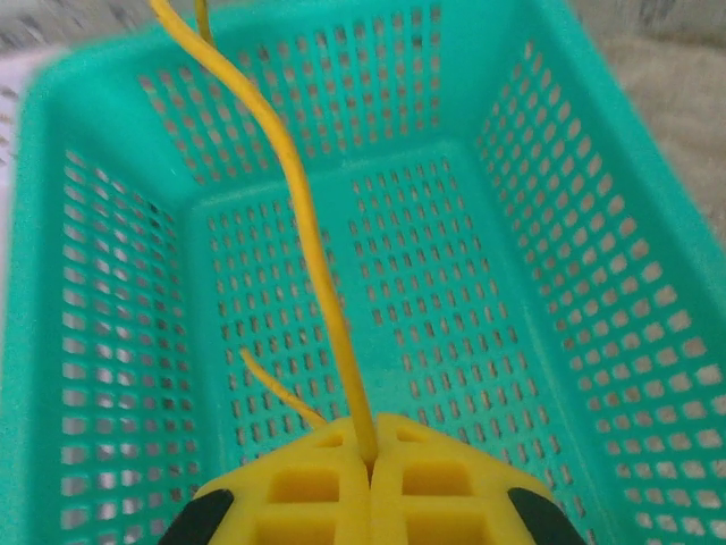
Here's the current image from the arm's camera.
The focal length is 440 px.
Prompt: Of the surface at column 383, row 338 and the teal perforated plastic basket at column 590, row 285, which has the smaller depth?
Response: The teal perforated plastic basket at column 590, row 285.

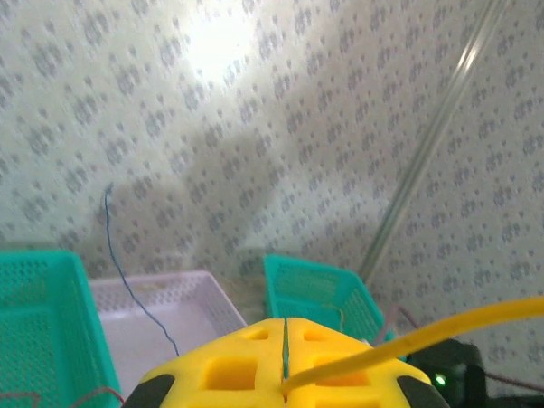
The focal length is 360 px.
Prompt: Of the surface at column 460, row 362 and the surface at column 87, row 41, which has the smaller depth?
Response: The surface at column 460, row 362.

